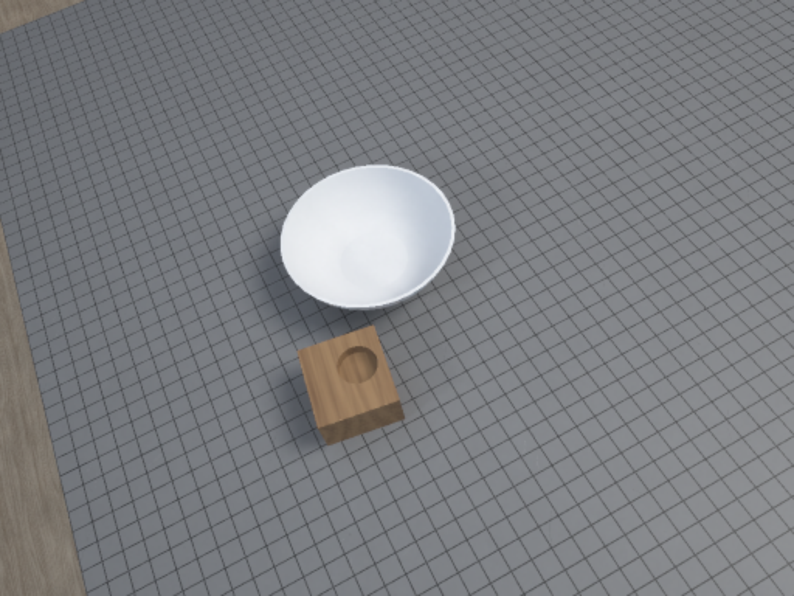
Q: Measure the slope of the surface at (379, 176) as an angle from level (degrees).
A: 66
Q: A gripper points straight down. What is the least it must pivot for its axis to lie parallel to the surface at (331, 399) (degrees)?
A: 90
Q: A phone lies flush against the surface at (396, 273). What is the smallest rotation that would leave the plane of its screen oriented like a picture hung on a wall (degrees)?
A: 88
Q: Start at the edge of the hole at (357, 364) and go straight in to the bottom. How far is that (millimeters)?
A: 11
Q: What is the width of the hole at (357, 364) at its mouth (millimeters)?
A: 35
